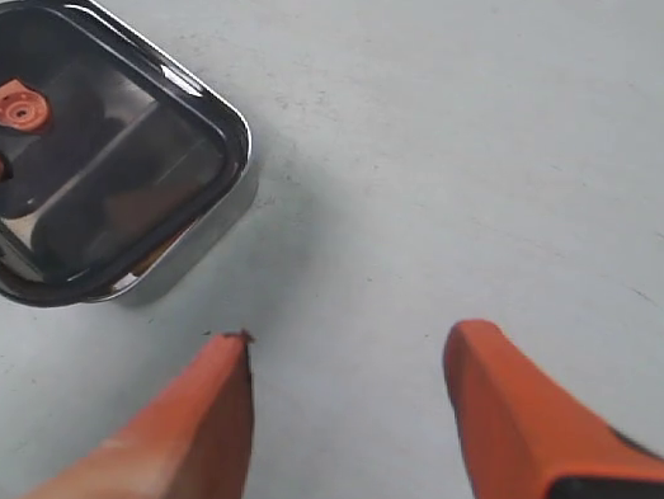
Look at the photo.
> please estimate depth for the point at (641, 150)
41.4 centimeters
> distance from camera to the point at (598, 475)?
7.0 centimeters
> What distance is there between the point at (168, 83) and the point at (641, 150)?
31.6 centimeters
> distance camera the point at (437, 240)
41.0 centimeters
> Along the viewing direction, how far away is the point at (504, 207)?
41.2 centimeters
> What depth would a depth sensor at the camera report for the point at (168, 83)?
40.2 centimeters
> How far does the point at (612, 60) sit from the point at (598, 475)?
43.7 centimeters
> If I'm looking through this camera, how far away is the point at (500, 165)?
42.2 centimeters
